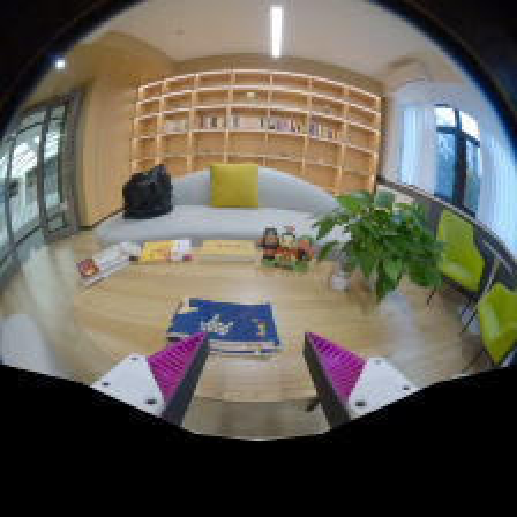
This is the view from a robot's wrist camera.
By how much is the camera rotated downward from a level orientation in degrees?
29
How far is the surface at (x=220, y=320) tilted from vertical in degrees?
84
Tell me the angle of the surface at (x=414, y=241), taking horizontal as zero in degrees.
50
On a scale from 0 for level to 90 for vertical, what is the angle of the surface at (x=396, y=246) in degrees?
30
